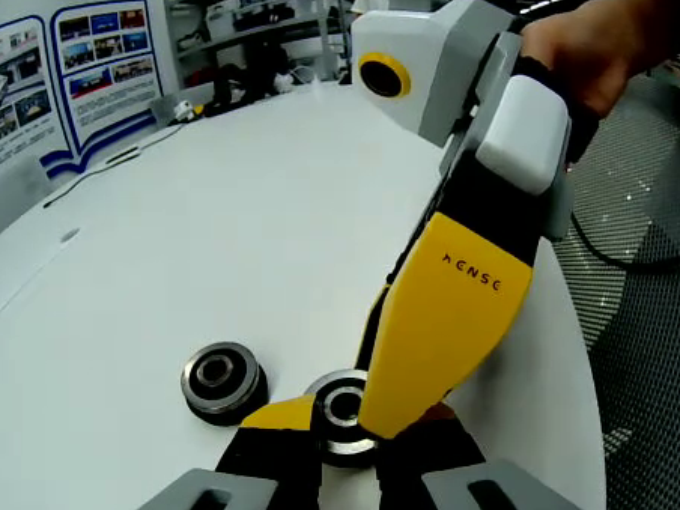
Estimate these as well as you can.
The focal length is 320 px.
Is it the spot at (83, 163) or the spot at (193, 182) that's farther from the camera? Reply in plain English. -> Between the spot at (83, 163) and the spot at (193, 182), the one lying at greater depth is the spot at (83, 163).
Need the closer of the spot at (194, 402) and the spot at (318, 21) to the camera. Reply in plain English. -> For the spot at (194, 402) versus the spot at (318, 21), closer to the camera is the spot at (194, 402).
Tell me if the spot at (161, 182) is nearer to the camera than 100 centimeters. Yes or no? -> Yes
